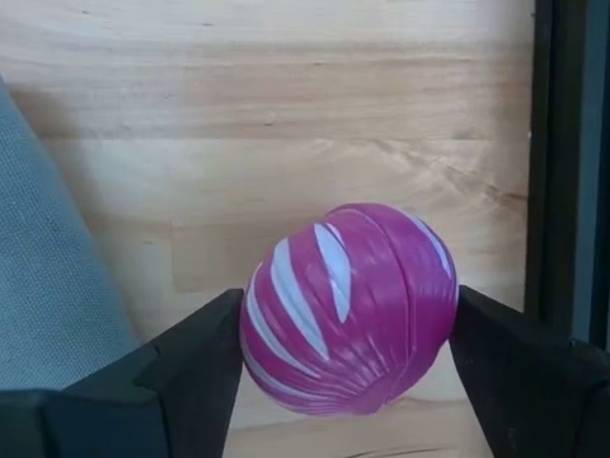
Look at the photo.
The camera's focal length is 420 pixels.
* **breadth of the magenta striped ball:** 5.1 cm.
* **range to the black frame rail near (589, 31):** 11.2 cm.
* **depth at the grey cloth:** 9.2 cm.
